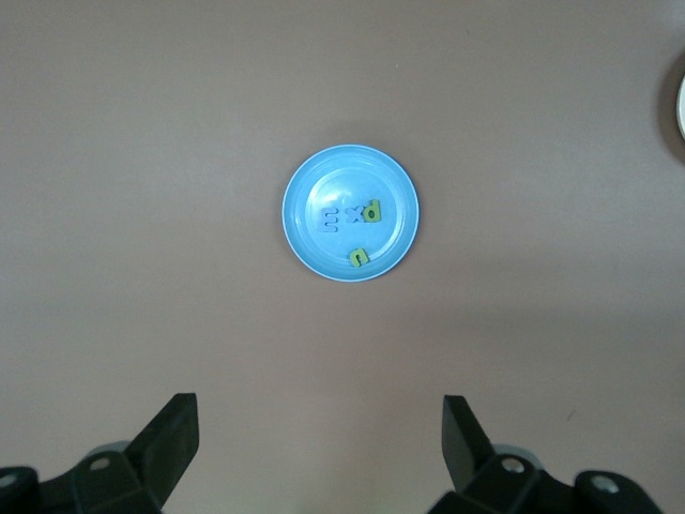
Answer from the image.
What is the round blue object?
A small plate with letters on it

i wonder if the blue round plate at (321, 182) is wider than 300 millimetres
no

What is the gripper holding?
The gripper isn't holding or touching anything.

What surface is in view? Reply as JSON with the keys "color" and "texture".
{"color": "greyish beige", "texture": "smooth"}

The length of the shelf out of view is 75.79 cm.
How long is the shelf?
75.79 cm

